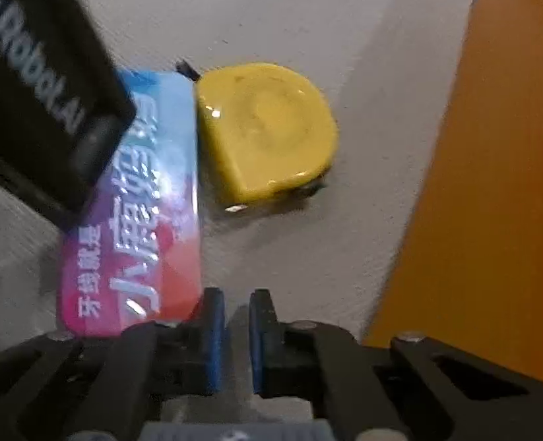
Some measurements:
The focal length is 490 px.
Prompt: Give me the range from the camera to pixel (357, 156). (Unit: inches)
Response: 8.6 in

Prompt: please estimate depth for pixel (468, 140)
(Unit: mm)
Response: 200 mm

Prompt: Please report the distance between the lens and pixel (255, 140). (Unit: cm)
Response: 17.4 cm

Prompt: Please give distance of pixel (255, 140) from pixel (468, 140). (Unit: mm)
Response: 95 mm

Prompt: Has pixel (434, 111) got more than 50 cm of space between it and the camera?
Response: no

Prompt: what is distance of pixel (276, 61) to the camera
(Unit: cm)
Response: 22.0 cm

